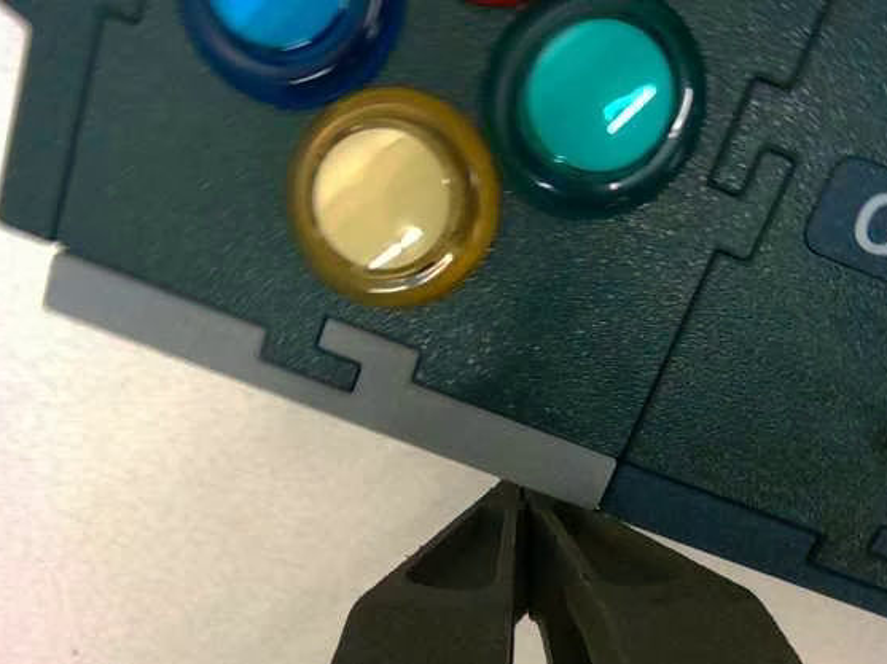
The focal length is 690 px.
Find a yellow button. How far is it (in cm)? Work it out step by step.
Pixel: (395, 190)
Edge pixels: (394, 88), (394, 306)
Span in pixels = 306 − 88 = 218 px
Physical span ≈ 3.3 cm
Distance = focal length × physical span / span in pixels = 690 × 3.3 / 218 = 10.4 cm
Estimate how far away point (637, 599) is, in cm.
8.4
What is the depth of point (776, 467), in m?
0.119
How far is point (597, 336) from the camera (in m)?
0.115
